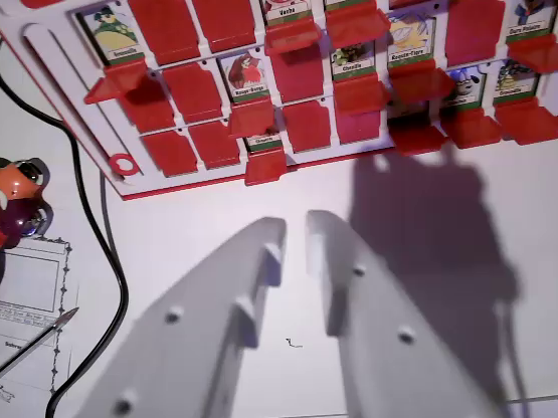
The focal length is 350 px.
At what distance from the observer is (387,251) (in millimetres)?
245

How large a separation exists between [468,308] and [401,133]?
0.12 m

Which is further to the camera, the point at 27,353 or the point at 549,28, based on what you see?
the point at 27,353

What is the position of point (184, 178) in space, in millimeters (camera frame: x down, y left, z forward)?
(-22, 69, 248)

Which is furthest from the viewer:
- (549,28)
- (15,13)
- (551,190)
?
(551,190)

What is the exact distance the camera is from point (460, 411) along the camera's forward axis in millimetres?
50

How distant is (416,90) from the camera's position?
0.602ft

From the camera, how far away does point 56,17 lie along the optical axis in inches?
6.55

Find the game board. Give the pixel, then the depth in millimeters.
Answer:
[53,51], 179 millimeters

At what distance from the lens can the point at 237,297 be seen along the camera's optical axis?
7.0 centimetres

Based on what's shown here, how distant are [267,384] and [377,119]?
20.0cm

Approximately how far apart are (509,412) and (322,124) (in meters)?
0.22

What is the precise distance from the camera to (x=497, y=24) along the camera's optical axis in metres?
0.18

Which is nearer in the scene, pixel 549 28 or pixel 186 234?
pixel 549 28

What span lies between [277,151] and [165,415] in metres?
0.20

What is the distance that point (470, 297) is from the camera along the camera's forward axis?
0.24 metres

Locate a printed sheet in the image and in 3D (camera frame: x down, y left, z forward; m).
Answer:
(28, 292), at (0.069, 0.204, 0.283)

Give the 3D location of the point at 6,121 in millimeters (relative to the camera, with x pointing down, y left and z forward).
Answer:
(-74, 229, 281)

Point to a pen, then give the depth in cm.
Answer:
(18, 358), 28.6 cm

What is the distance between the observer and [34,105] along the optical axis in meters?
0.28

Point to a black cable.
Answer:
[94, 227]
